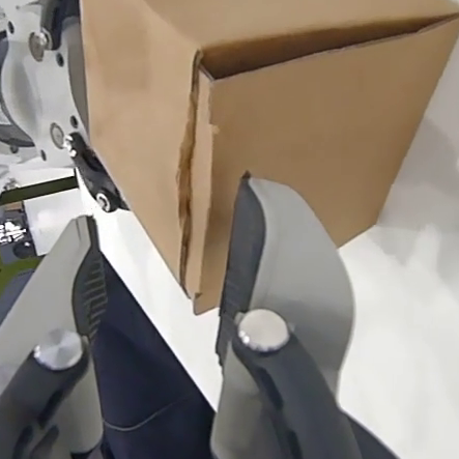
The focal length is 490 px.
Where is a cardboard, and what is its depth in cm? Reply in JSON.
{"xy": [271, 53], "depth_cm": 11.1}
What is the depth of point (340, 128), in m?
0.132
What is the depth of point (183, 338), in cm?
45.2
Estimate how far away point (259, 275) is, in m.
0.096
